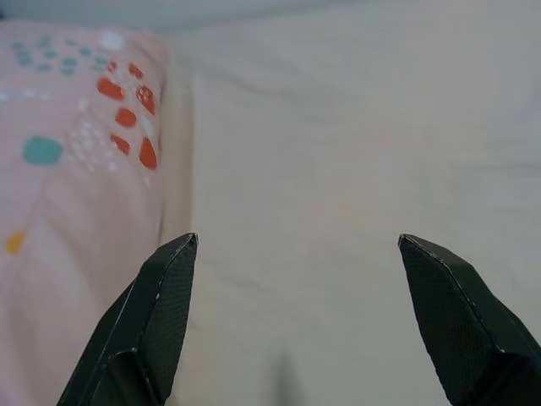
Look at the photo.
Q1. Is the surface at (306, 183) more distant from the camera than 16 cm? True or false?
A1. True.

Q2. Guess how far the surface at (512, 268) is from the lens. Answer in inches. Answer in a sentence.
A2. From where the picture was taken, the surface at (512, 268) is about 10.5 in away.

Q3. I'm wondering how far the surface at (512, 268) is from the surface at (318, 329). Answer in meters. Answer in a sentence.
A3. The surface at (512, 268) lies at a distance from the surface at (318, 329) of about 0.162 m.

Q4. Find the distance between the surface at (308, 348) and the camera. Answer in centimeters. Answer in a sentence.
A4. The surface at (308, 348) sits 24.9 cm from the camera.

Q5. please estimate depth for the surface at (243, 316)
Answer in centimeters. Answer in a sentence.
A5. The z-distance from the camera to the surface at (243, 316) is 27.4 cm.

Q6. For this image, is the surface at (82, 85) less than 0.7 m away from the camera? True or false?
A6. True.

